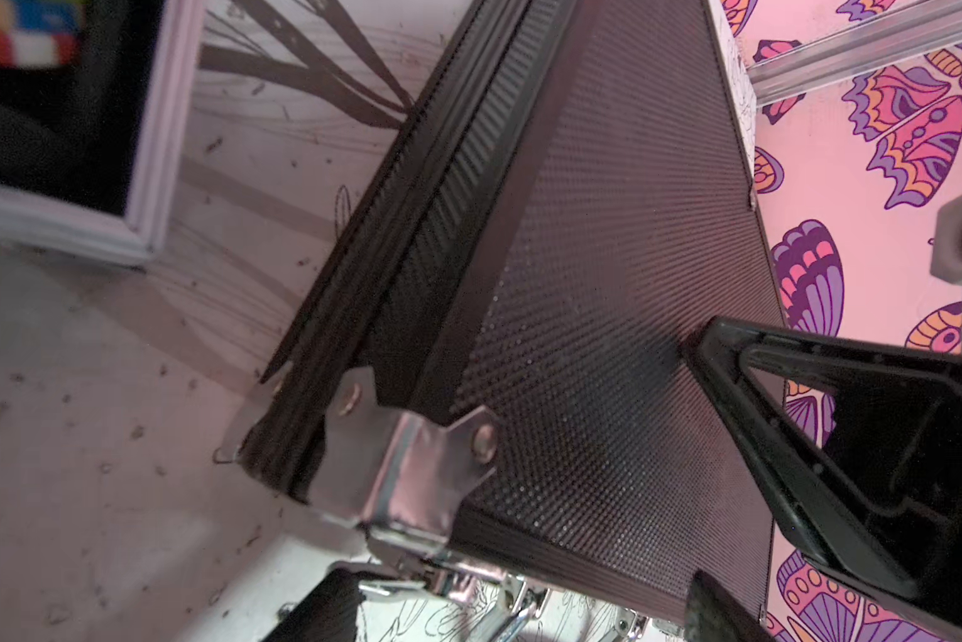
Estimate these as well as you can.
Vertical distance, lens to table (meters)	0.113
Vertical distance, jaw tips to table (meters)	0.053
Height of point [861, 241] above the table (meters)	0.098
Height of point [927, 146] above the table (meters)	0.151
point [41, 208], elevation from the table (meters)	0.031
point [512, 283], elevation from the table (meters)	0.060
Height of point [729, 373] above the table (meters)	0.077
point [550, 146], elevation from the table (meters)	0.060
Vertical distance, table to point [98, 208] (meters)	0.029
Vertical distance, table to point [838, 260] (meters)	0.077
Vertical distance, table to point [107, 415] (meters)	0.000
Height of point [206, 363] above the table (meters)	0.000
